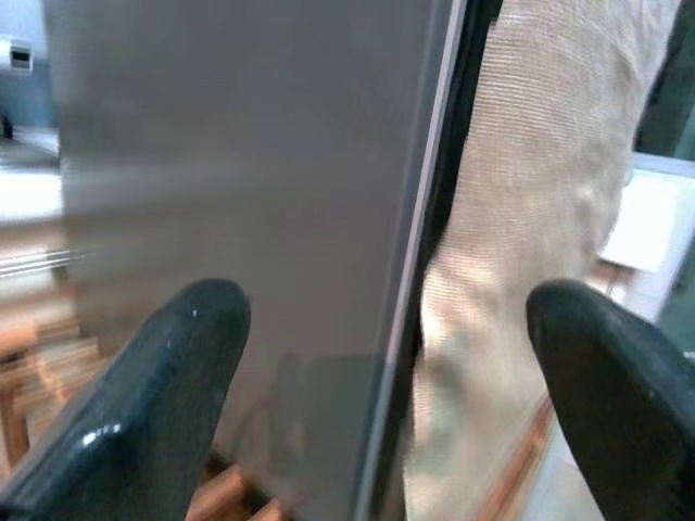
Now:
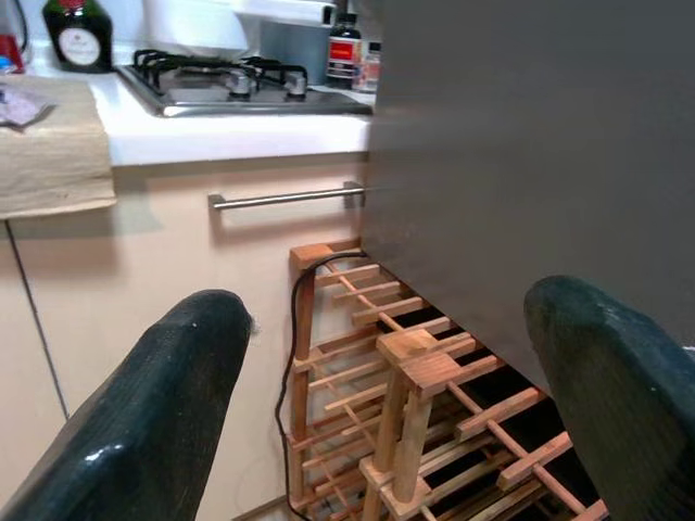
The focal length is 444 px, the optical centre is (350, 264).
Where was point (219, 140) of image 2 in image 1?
out of view
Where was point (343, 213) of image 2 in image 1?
[53, 287]
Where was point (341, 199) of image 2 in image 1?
[45, 271]
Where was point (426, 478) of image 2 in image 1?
out of view
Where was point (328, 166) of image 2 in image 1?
[12, 235]
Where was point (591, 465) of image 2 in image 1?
on the gripper
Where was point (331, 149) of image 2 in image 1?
[7, 214]
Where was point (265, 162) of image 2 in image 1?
out of view
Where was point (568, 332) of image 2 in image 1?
on the gripper
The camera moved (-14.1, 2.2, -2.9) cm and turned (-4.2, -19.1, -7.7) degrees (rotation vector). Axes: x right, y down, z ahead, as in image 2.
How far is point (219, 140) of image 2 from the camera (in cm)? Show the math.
Match in image 1: out of view, so can't triangulate
Depth ≈ 46.0 cm
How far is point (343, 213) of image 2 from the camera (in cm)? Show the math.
Match in image 1: (53, 287)
Lens distortion: small
Corrected for the turn = (53, 287) rotated by (4.2, 19.1, 7.7) degrees = (235, 228)
Parallax in x = 235 − 343 = -108 px
Pixels from centre = 235 − 350 = -115 px
Depth = (focal length × move right − pixels from centre × move ahead) / parallax = (444 × (-14.1) − (-115) × (-2.9)) / (-108) = (-6260.4 − 333.5) / (-108) = -6593.9 / (-108) = 61.1 cm
